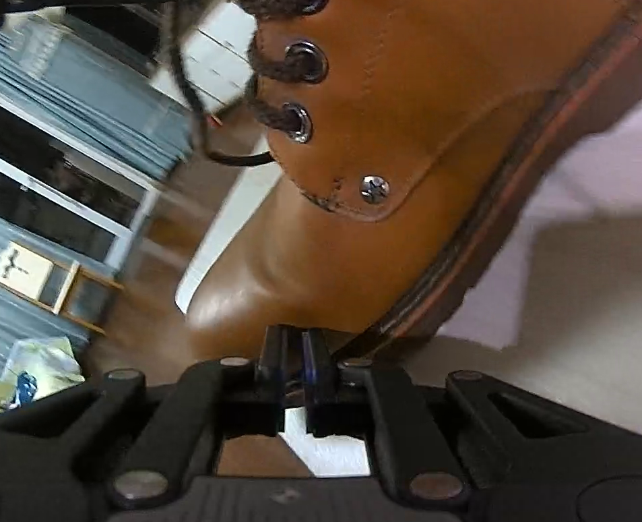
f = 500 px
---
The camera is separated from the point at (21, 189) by 3.3m.
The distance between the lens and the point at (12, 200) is 3.3m.
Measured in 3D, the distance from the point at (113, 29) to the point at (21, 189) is 1.4m.
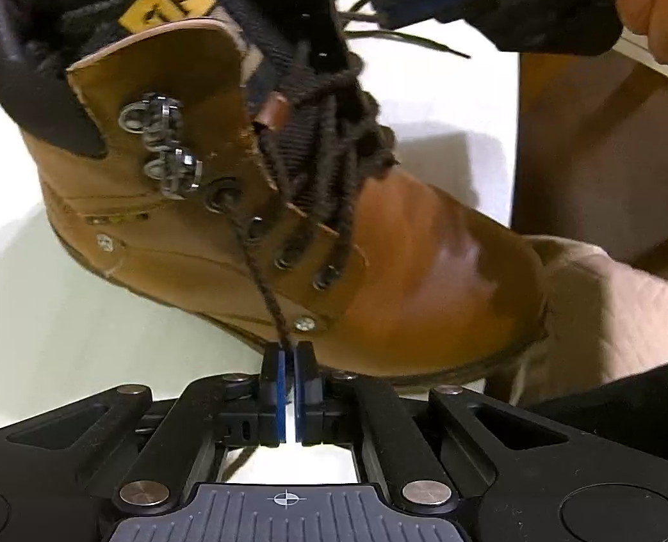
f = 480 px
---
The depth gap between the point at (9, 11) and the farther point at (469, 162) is 0.2m.
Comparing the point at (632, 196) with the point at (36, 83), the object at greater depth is the point at (632, 196).
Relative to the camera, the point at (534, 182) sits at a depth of 1.2m.
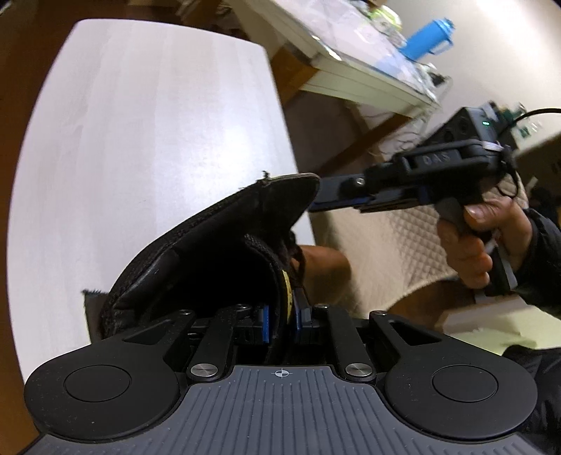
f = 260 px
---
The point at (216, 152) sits 0.3m from the camera.
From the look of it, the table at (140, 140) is 0.3m from the camera.
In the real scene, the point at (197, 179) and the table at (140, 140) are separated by 0.1m, point to point.
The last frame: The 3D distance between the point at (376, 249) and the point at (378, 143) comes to 0.8m.
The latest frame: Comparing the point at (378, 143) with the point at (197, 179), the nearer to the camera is the point at (197, 179).
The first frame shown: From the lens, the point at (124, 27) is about 2.9m away.
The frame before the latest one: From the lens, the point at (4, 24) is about 0.1m away.
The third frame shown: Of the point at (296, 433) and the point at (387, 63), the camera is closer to the point at (296, 433).
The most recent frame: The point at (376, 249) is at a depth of 0.9m.
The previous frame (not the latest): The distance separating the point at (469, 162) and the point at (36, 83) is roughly 0.3m.
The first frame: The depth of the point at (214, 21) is 2.2m.
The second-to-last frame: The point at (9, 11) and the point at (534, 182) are 1.3m apart.
